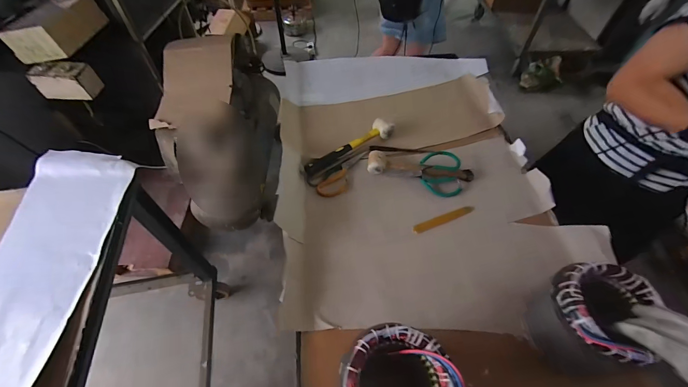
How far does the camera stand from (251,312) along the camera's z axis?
4.536ft

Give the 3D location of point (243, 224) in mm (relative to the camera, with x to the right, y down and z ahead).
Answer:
(-473, 146, 1427)

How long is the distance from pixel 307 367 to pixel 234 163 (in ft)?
3.49

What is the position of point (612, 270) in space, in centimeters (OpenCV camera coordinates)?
(42.0, 12.1, 47.3)

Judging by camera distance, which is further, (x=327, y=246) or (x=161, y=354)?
(x=161, y=354)

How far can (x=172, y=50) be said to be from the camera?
1.24m

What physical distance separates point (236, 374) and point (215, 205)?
718 mm

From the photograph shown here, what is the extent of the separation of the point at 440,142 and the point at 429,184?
0.553ft

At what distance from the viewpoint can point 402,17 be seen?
1.49m

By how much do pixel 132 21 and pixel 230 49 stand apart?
417 millimetres

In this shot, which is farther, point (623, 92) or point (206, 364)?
point (206, 364)

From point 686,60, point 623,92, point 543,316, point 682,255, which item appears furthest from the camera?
point 682,255

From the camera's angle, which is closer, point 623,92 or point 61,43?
point 623,92

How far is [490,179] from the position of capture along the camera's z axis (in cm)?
75.6

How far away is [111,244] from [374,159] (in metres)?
0.62

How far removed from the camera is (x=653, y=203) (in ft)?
4.20

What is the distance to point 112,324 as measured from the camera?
1.32 meters

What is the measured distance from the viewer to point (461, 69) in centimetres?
111.1

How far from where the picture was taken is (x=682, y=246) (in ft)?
4.12

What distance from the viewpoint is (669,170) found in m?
0.72

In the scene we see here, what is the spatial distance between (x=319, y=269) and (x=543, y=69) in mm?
2522

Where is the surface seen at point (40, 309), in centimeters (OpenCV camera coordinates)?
(-59.5, 22.8, 59.3)

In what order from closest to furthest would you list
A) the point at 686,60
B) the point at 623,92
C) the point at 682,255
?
the point at 686,60 → the point at 623,92 → the point at 682,255
